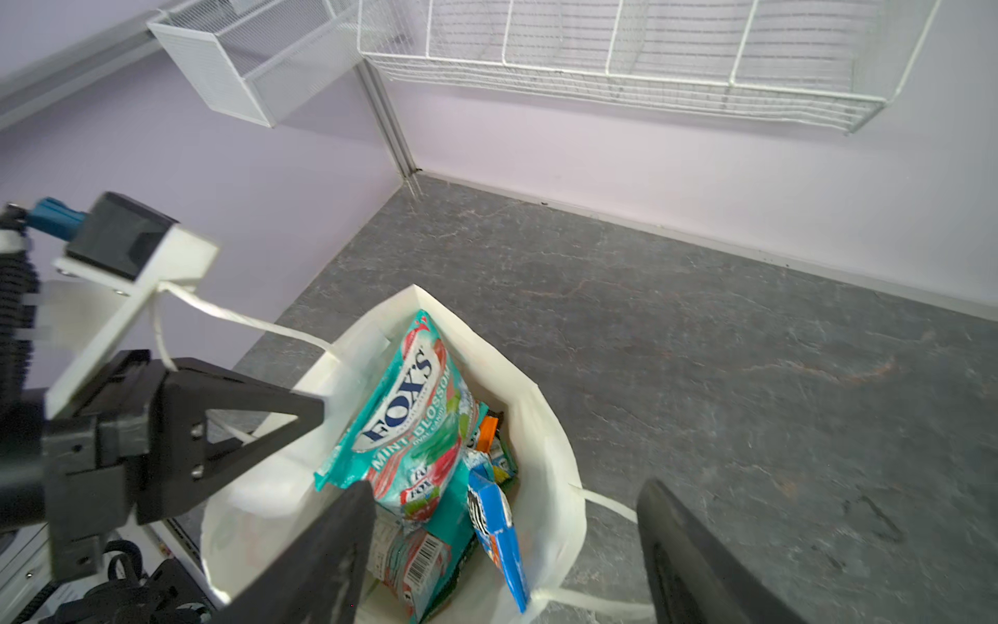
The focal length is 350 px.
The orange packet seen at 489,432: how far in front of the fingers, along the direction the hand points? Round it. 7in
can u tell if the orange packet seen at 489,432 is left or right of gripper Left
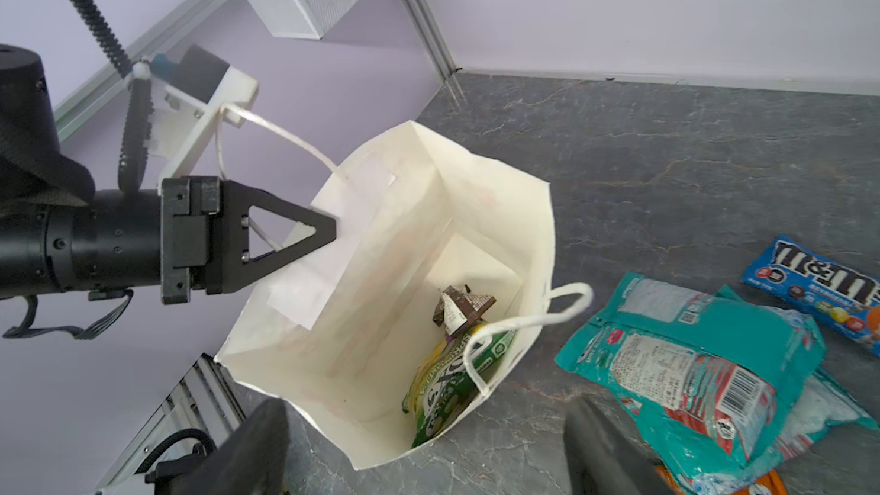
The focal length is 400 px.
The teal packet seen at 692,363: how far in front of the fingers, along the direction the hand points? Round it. 6in
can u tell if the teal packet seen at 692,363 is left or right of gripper Right
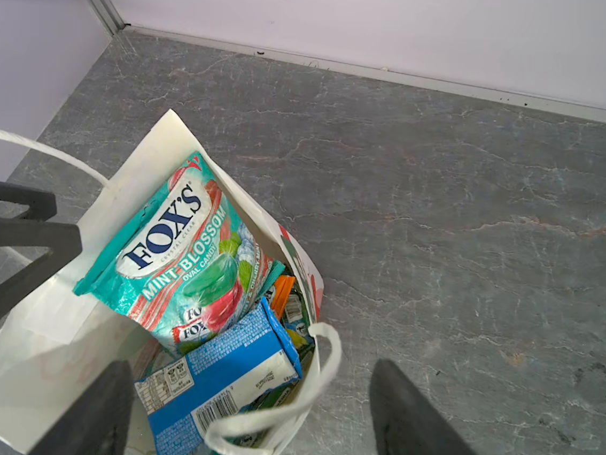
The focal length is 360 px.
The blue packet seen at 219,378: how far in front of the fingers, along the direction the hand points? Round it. 5in
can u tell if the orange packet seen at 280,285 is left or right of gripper Right
